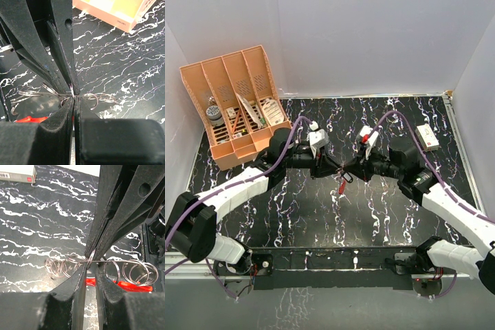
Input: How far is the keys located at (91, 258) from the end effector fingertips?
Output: Approximately 1.8 centimeters
